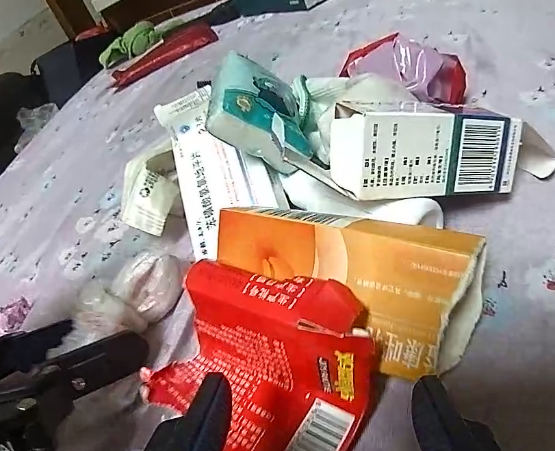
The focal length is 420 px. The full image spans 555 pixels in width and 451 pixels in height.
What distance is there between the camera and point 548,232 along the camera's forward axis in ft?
0.512

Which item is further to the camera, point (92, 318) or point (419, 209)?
point (92, 318)

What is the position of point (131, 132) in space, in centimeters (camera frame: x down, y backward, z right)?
(-10.1, -42.4, -15.6)

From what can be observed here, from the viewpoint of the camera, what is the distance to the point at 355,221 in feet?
0.486

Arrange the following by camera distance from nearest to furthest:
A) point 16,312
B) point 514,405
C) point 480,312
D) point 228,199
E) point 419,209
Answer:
1. point 514,405
2. point 480,312
3. point 419,209
4. point 228,199
5. point 16,312

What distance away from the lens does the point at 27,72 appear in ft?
5.012

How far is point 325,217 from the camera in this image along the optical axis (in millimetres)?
155

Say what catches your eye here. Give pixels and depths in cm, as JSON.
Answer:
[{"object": "red carton", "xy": [279, 369], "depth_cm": 14.6}]

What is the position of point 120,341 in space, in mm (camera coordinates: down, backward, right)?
(47, -164, -67)

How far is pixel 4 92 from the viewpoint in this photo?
1.254 metres

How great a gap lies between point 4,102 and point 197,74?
3.990 ft

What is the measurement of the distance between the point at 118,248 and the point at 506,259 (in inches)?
9.37

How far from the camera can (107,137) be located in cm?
44.9

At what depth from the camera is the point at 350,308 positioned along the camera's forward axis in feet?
0.429

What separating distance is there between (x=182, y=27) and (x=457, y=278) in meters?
0.681

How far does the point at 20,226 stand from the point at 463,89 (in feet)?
1.407

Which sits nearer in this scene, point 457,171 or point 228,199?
point 457,171

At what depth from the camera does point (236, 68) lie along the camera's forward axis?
0.725 feet
